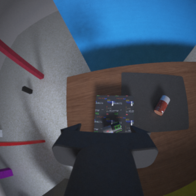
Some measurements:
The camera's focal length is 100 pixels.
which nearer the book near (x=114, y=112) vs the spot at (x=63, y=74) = the book near (x=114, y=112)
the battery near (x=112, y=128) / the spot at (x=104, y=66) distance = 0.75 m
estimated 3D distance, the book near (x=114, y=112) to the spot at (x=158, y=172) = 0.28 m
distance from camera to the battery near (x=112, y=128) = 0.25 m
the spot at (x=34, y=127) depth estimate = 1.34 m
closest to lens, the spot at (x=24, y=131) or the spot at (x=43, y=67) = the spot at (x=24, y=131)
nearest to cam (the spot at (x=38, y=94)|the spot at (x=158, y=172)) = the spot at (x=158, y=172)
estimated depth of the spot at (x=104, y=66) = 0.89 m
